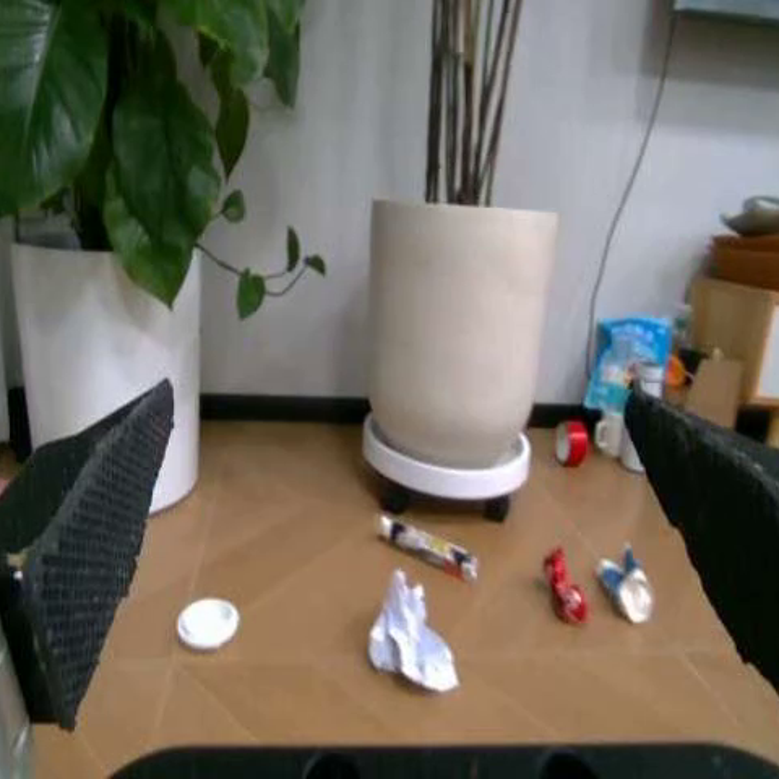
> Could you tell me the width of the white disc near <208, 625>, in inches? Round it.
4
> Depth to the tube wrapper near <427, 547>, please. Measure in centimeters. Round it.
102
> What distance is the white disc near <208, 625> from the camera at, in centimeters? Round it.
82
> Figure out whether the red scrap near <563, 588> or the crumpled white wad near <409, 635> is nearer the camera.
crumpled white wad
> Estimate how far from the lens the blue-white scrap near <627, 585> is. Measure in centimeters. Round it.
91
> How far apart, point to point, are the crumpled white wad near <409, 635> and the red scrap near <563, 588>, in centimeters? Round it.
32
